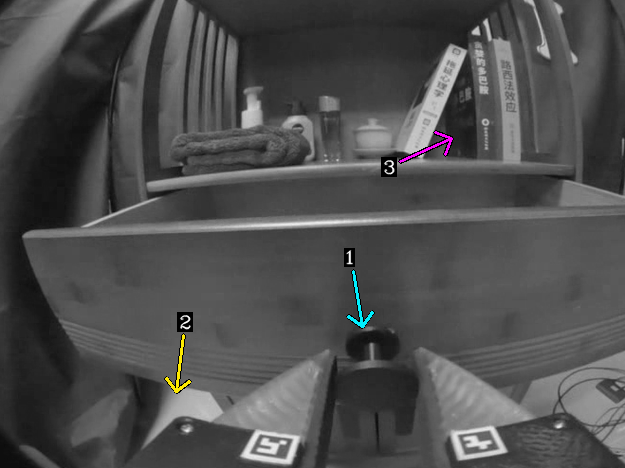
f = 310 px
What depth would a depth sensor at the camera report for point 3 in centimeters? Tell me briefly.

I'd say 55.7 cm.

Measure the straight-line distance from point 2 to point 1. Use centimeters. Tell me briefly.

roughly 97.6 cm

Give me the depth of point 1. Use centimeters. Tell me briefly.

The depth is 14.2 cm.

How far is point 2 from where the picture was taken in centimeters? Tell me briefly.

Maybe 81.0 cm.

